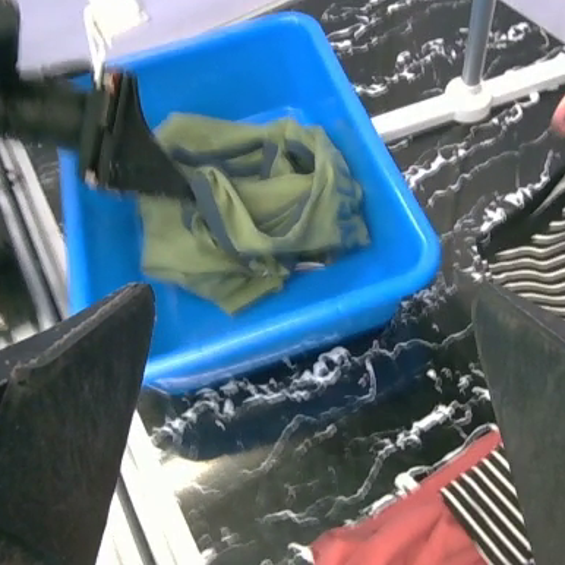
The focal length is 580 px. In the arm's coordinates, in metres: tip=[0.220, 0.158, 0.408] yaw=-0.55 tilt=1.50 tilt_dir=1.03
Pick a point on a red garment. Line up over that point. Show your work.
Red garment: pixel (416, 532)
Spot straight below the gripper: (353, 522)
Gap right in the picture ≈ 0.047 m
Gap up in the picture ≈ -0.010 m
Picture right, in the arm's axes = (cos(yaw), sin(yaw)) = (cos(-0.55), sin(-0.55)) = (0.853, -0.523)
Picture up, in the arm's axes = (-sin(yaw), cos(yaw)) = (0.523, 0.853)
Move = gap right × picture right + gap up × picture up = 0.047 × (0.853, -0.523) + (-0.010) × (0.523, 0.853) = (0.035, -0.033) m
Goal = tip + move = (0.220, 0.158) + (0.035, -0.033) = (0.255, 0.125) m
Length of the move = √(0.035² + (-0.033)²) = 0.048 m
Lined up before the move (within 0.02 m)? 0.048 ≥ 0.02, so no
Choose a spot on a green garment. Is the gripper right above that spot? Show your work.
Green garment: pixel (278, 198)
Spot straight below the gripper: (353, 522)
Gap right in the picture ≈ -0.063 m
Gap up in the picture ≈ 0.282 m
Picture right, in the arm's axes = (cos(yaw), sin(yaw)) = (cos(-0.55), sin(-0.55)) = (0.853, -0.523)
Picture up, in the arm's axes = (-sin(yaw), cos(yaw)) = (0.523, 0.853)
Move = gap right × picture right + gap up × picture up = -0.063 × (0.853, -0.523) + 0.282 × (0.523, 0.853) = (0.094, 0.273) m
Goal = tip + move = (0.220, 0.158) + (0.094, 0.273) = (0.314, 0.431) m
Length of the move = √(0.094² + 0.273²) = 0.289 m
Lined up (within 0.02 m)? 0.289 ≥ 0.02, so no
